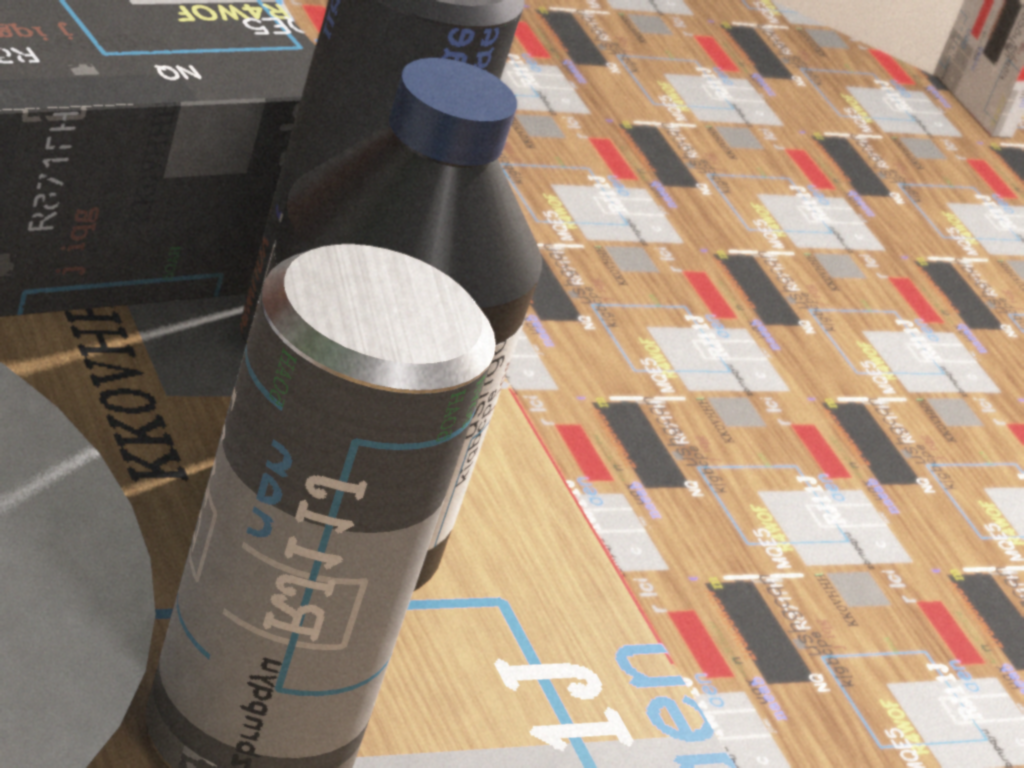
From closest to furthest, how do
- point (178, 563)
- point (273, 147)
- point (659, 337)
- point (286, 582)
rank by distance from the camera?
1. point (286, 582)
2. point (178, 563)
3. point (273, 147)
4. point (659, 337)

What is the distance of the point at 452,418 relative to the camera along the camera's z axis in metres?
0.563

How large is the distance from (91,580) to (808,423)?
189.8 cm

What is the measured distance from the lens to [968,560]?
2.388m

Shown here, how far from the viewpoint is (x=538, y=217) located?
268.3cm

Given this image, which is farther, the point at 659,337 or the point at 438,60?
the point at 659,337

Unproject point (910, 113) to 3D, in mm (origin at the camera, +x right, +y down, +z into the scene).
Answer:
(487, -331, 3157)

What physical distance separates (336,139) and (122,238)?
3.16 inches

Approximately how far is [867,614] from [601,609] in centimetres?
158.1

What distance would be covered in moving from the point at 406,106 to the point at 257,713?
0.505ft

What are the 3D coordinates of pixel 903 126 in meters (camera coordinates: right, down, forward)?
(0.473, -0.311, 3.121)

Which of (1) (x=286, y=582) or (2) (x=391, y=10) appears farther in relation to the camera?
(2) (x=391, y=10)

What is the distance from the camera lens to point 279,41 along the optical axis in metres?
0.790

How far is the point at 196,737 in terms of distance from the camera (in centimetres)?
60.8

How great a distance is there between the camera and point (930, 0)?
3.233 m

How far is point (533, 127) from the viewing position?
284.5 centimetres

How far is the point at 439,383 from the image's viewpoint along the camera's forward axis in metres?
0.553
